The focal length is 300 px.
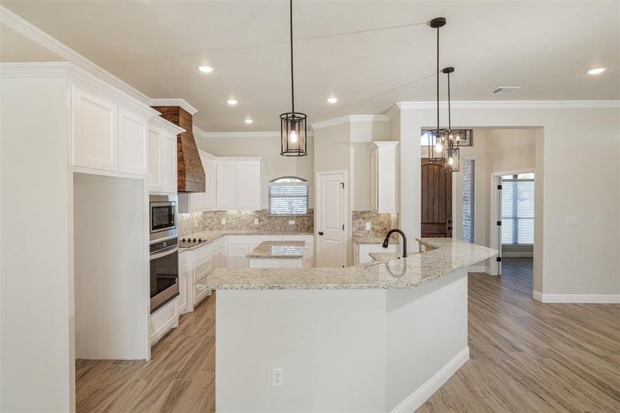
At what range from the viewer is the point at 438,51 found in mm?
2850

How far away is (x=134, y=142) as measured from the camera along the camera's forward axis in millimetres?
2742

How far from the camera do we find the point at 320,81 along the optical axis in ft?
12.0

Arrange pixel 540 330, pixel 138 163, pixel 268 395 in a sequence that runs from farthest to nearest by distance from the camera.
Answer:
1. pixel 540 330
2. pixel 138 163
3. pixel 268 395

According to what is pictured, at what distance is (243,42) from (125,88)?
192cm

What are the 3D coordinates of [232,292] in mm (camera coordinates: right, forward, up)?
(-496, 1888, -547)

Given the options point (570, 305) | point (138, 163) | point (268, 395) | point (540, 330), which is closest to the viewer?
point (268, 395)

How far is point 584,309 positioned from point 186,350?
209 inches

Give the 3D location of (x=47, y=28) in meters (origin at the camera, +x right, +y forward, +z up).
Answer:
(-2.18, 2.45, 1.47)

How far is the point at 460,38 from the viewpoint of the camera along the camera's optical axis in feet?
8.83

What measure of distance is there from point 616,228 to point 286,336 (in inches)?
211

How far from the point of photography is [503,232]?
8219mm

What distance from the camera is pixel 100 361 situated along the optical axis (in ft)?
9.55

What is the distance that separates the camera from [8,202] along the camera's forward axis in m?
1.99

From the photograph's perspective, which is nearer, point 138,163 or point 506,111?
point 138,163

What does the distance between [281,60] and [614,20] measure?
9.46 ft

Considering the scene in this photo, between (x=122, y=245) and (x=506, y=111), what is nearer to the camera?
(x=122, y=245)

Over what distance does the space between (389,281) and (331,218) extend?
370cm

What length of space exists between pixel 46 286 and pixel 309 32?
9.12 feet

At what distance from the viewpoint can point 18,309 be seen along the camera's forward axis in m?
2.01

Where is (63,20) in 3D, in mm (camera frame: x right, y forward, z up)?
(-1967, 2361, 1480)

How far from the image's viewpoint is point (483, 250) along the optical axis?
9.12ft

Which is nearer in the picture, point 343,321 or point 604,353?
point 343,321
